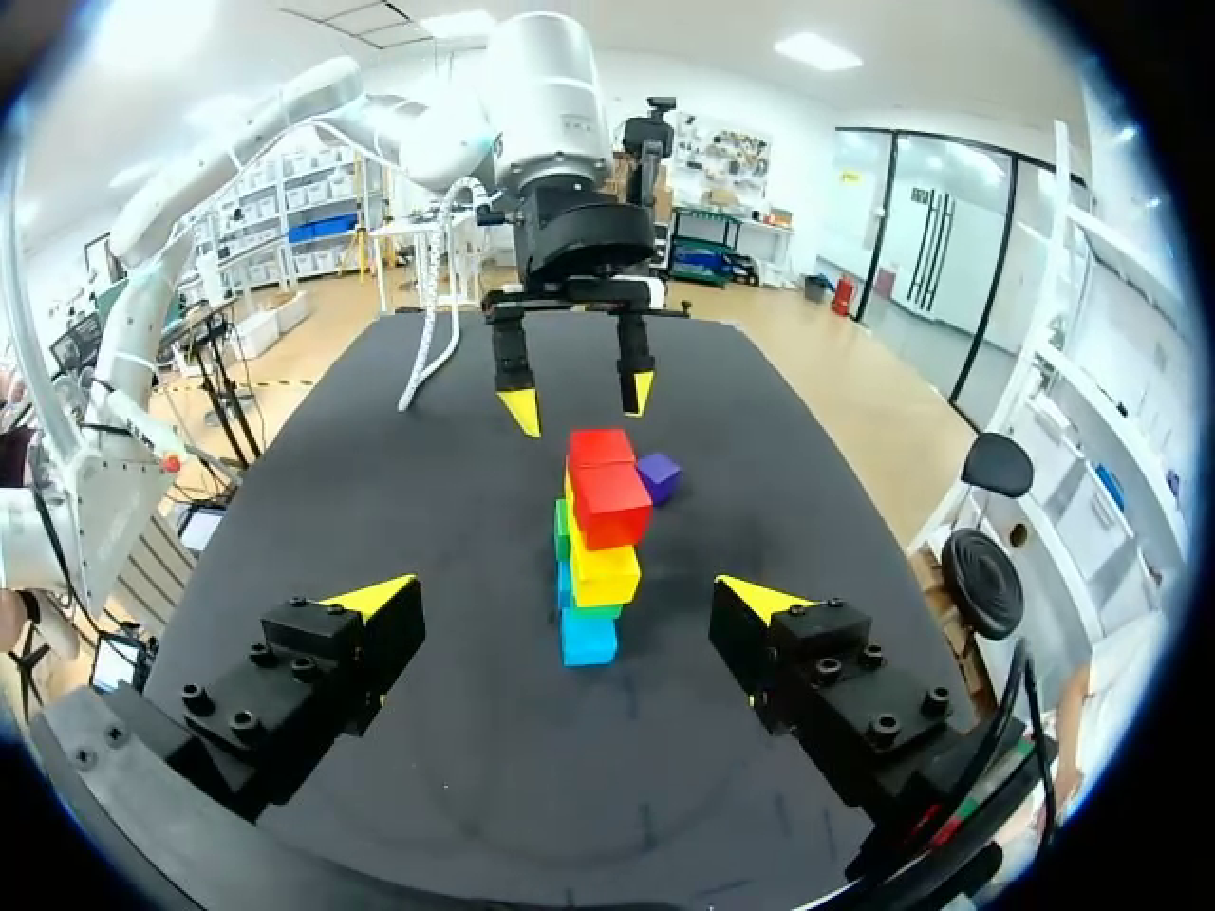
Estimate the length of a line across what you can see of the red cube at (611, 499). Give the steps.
Real size ≈ 4.0 cm
Edge pixels: (608, 466), (616, 545)
Size in the image = √((616 - 608)² + (545 - 466)²) = 79 px
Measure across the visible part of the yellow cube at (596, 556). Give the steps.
Real size ≈ 3.2 cm
Edge pixels: (572, 558), (635, 554)
Size in the image = √((635 - 572)² + (558 - 554)²) = 63 px
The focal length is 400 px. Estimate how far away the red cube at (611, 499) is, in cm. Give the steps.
Distance = focal length · real size / size in the image = 400 · 4.0 / 79 = 20.3 cm
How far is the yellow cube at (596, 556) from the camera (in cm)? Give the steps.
Distance = focal length · real size / size in the image = 400 · 3.2 / 63 = 20.3 cm
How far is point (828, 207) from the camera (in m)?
3.635
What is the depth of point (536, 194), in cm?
24.5
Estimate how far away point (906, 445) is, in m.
1.776
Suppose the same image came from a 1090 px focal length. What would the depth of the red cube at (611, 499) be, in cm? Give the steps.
Distance = focal length · real size / size in the image = 1090 · 4.0 / 79 = 55.2 cm
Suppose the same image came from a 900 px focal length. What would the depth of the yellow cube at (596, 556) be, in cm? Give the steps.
Distance = focal length · real size / size in the image = 900 · 3.2 / 63 = 45.7 cm
